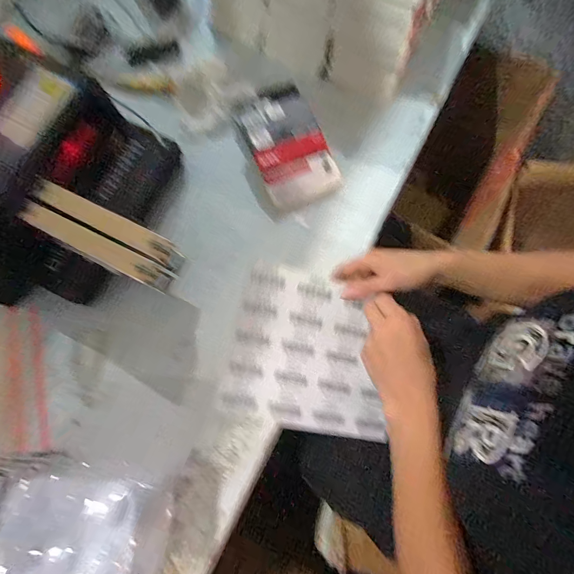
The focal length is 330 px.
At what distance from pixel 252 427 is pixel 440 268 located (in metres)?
0.30

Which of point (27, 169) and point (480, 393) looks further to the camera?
point (27, 169)

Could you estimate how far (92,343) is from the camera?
44.8 centimetres

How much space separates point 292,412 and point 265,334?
0.11 meters

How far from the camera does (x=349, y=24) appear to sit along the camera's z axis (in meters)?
0.47

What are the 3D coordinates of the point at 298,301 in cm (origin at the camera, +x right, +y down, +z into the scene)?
(1.5, 1.9, 42.1)

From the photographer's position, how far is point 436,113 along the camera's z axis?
520 millimetres

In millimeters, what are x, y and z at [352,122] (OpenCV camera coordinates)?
(115, -287, 585)

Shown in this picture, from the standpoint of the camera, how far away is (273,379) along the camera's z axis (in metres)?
0.43

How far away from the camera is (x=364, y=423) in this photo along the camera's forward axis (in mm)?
447

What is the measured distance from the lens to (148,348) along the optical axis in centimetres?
43.8

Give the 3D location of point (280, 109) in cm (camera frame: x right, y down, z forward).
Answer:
(-1.0, -25.4, 48.1)

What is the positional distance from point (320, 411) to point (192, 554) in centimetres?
22.3

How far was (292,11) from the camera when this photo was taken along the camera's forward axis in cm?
48.2

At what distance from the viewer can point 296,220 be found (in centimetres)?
49.3

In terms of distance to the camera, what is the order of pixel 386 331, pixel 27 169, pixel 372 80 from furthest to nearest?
pixel 372 80, pixel 27 169, pixel 386 331

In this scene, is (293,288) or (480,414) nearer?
(480,414)

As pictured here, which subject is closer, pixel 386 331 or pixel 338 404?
pixel 386 331

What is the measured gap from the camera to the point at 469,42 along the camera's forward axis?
0.59 meters

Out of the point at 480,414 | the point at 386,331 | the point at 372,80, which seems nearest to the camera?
the point at 480,414

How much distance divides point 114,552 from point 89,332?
0.830 ft

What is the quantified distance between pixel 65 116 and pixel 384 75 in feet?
1.47

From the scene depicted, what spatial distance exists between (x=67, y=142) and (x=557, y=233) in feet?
3.15
